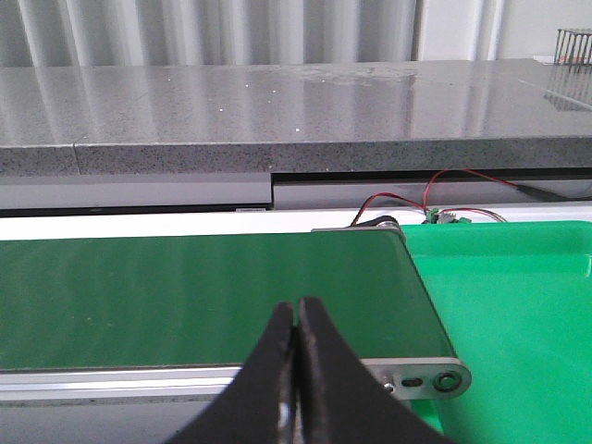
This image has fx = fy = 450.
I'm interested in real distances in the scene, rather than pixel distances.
Question: Next, the distance between point [118, 123] and point [353, 67]. A rough figure will do.
Answer: 57 cm

Question: Checking: how far is point [30, 42] from my camera right now? A rough figure will do.
Answer: 100 cm

Question: Find out if point [118, 123] is farther than 28 cm from the camera
Reply YES or NO.
Answer: YES

Question: Let me check the distance from point [452, 34] to point [30, 42]. A rough figure will do.
Answer: 94 cm

